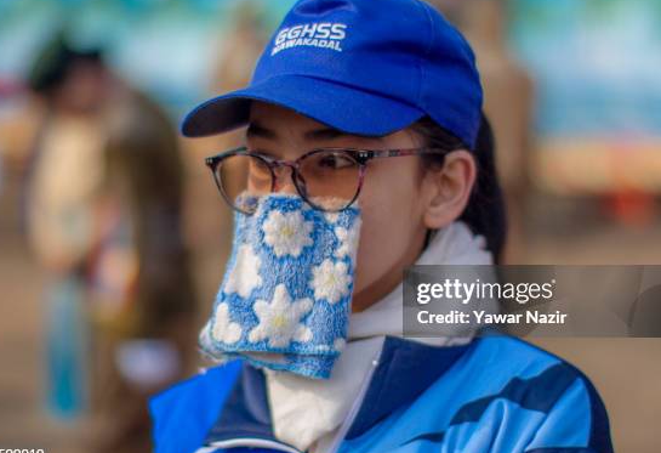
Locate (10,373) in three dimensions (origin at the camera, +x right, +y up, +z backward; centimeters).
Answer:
(-195, -90, -645)

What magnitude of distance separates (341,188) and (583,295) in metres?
0.41

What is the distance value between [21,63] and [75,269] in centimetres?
757

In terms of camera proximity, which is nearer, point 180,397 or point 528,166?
point 180,397

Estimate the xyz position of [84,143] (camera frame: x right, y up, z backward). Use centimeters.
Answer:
(-108, 36, -464)

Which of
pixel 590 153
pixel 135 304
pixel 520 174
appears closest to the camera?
pixel 135 304

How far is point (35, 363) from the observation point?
22.2 ft

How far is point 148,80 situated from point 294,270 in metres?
9.77

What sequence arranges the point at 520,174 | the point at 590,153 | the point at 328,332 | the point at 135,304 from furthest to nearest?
the point at 590,153, the point at 520,174, the point at 135,304, the point at 328,332

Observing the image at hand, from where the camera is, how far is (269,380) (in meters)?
1.67

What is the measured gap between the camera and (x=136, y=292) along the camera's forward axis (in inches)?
171

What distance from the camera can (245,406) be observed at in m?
1.67

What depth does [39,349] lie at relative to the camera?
714 centimetres

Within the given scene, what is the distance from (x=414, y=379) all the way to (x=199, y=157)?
24.2 feet

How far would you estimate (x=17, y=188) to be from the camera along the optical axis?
1181 cm

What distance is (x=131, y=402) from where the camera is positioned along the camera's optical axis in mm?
4410

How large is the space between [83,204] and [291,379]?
10.1 feet

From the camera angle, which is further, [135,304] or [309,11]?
[135,304]

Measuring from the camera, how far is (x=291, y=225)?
1564mm

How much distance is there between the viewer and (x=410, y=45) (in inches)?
61.9

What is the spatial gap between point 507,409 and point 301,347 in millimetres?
308

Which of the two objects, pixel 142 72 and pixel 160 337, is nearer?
pixel 160 337

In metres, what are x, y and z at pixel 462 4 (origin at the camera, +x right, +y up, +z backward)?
(1.19, 2.00, -9.48)
